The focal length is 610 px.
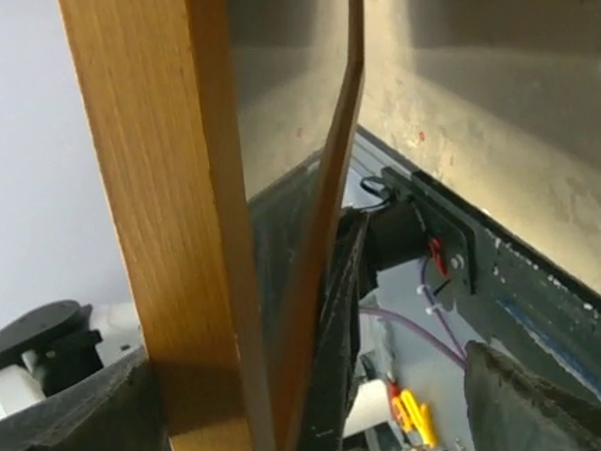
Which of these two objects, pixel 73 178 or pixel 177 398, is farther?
pixel 73 178

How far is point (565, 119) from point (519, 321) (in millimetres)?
196

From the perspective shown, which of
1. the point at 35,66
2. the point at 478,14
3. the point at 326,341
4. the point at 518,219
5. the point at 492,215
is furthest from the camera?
the point at 35,66

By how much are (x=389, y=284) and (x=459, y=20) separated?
18.56 inches

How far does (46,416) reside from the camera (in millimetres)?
94

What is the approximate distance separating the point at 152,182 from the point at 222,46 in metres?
0.024

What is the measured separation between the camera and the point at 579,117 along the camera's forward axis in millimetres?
332

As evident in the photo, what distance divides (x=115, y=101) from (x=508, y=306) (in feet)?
1.509

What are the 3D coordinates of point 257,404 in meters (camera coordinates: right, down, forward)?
(-0.009, 0.039, 0.130)

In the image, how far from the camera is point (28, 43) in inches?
28.91

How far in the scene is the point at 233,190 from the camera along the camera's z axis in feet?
0.350

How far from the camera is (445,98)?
490mm

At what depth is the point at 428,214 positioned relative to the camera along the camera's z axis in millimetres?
594

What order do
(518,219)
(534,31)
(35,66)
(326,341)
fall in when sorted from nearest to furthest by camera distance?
(326,341)
(534,31)
(518,219)
(35,66)

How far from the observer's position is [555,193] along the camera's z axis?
37.7 centimetres

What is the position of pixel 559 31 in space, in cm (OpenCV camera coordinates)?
(14.2, -10.5, 32.6)

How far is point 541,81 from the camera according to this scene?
0.357 m

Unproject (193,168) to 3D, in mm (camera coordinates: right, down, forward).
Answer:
(-17, -9, 97)

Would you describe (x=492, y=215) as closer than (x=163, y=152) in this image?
No

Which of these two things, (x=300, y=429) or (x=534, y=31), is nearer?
(x=300, y=429)

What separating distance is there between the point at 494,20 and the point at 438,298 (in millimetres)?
346

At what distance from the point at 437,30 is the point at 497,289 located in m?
0.220

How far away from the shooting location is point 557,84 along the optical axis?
0.344 m
